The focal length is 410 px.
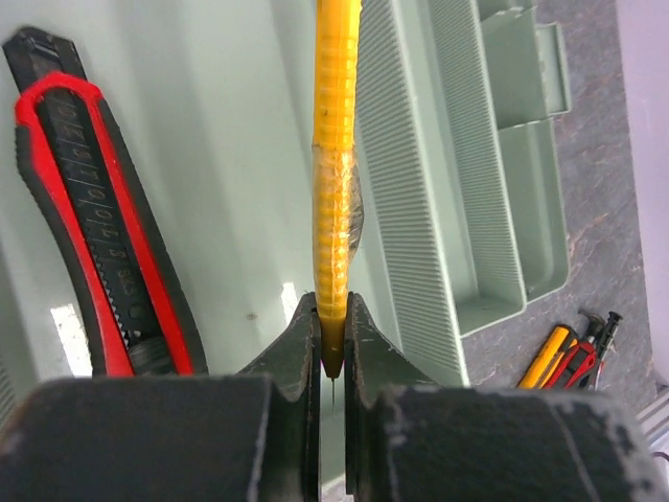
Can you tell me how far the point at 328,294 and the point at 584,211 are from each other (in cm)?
61.0

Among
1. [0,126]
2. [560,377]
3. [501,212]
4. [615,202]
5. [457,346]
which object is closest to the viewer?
[0,126]

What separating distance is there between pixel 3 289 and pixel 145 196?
0.055 m

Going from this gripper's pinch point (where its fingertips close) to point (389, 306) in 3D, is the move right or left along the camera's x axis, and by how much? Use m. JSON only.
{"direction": "right", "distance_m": 0.027}

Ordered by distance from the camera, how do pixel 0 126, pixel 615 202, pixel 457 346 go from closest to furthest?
1. pixel 0 126
2. pixel 457 346
3. pixel 615 202

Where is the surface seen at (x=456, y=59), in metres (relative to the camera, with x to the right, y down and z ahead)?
(0.081, -0.136, 0.286)

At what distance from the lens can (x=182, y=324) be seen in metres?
0.150

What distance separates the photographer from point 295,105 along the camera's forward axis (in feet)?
0.602

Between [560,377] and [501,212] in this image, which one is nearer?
[501,212]

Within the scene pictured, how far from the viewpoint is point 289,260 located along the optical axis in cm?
18.4

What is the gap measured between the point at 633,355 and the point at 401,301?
65.4 centimetres

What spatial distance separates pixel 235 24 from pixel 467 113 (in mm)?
180

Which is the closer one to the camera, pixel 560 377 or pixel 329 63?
pixel 329 63

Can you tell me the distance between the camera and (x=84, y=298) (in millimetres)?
137

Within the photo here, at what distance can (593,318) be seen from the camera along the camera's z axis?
0.601m

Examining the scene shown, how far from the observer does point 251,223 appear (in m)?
0.175

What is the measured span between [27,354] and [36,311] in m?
0.015

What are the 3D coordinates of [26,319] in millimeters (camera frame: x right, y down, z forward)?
(-108, 23, 140)

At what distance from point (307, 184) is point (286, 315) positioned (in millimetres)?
60

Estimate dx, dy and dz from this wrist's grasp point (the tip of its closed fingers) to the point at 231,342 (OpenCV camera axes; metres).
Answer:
(-0.044, 0.019, 0.024)

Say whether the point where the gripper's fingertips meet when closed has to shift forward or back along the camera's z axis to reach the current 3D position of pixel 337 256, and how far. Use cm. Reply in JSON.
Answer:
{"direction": "back", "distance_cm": 4.7}

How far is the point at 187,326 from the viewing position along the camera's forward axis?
0.153m

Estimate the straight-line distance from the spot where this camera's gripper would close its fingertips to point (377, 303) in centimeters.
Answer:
6.2

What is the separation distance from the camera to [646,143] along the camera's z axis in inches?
25.55

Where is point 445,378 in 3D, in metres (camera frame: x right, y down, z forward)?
(0.049, 0.058, 0.189)

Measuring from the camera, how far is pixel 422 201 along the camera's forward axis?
0.563ft
